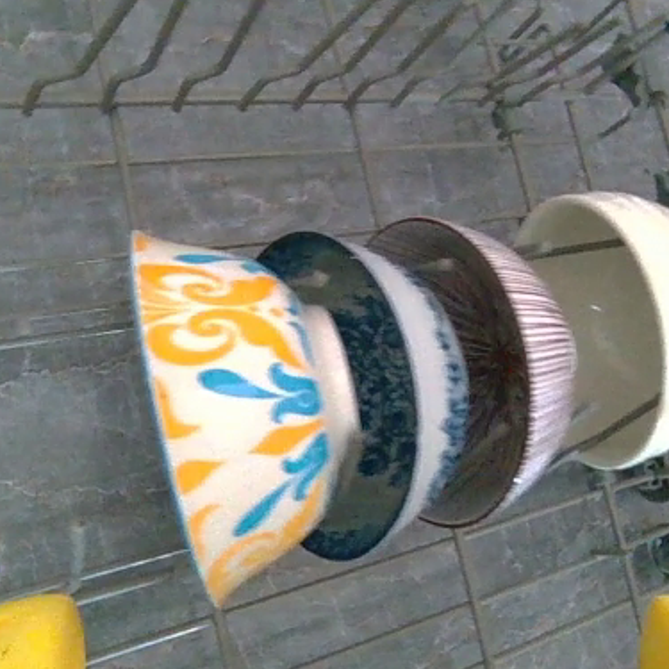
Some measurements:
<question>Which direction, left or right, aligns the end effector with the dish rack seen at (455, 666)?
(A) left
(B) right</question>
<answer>B</answer>
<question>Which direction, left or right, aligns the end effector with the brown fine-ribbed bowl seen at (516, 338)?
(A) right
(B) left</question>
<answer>A</answer>
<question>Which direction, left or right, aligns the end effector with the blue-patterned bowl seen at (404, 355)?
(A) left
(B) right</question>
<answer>B</answer>
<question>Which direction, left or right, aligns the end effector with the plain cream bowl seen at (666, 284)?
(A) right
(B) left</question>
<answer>A</answer>
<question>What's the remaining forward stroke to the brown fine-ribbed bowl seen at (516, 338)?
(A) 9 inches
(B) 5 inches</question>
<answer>B</answer>
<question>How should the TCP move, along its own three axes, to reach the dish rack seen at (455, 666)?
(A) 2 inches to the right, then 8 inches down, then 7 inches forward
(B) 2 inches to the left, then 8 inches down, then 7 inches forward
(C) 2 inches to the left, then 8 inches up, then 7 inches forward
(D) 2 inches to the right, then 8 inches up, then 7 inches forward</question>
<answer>A</answer>
